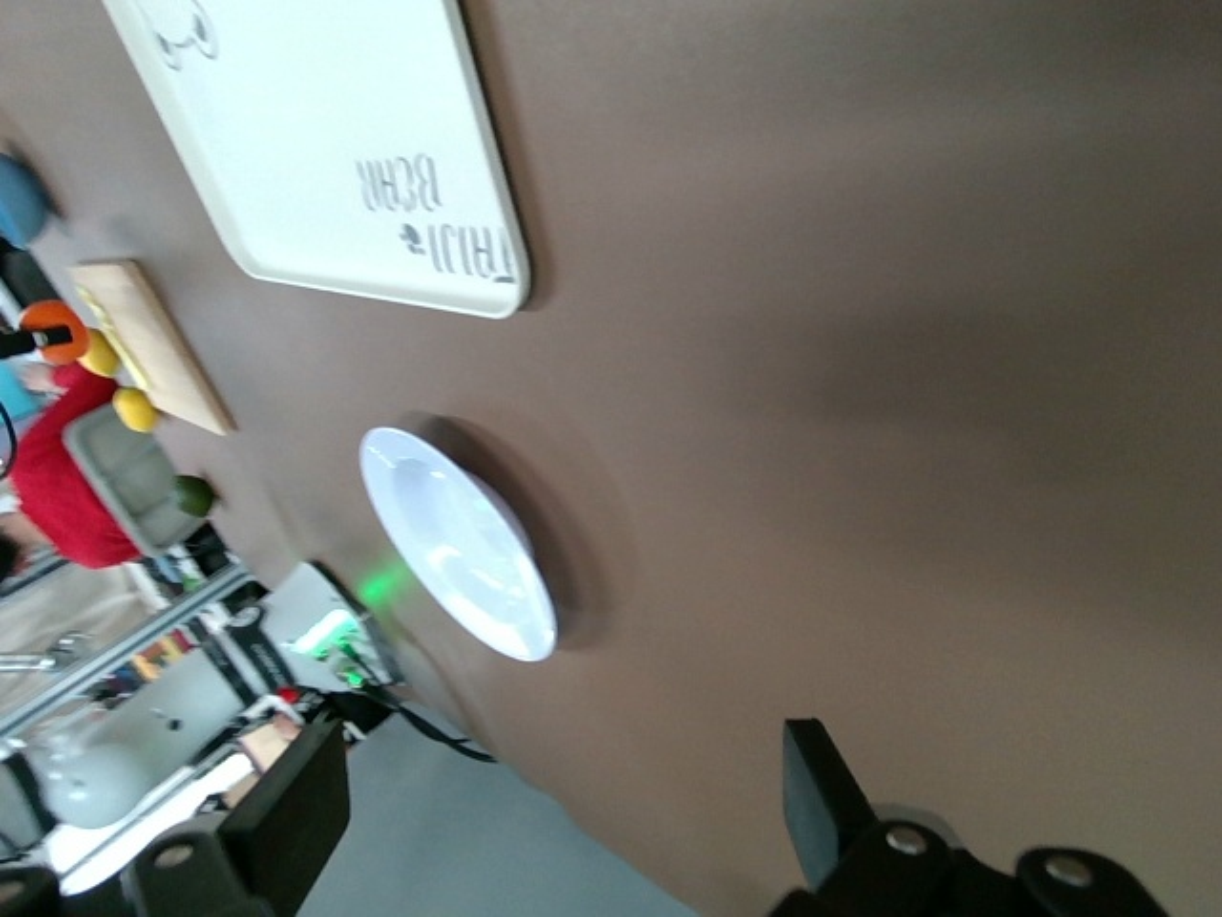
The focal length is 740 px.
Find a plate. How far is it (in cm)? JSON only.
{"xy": [455, 533], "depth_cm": 61.6}
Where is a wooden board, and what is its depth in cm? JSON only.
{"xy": [149, 344], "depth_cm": 98.4}
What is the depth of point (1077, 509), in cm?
25.1
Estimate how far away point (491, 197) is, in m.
0.363
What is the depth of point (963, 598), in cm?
30.6
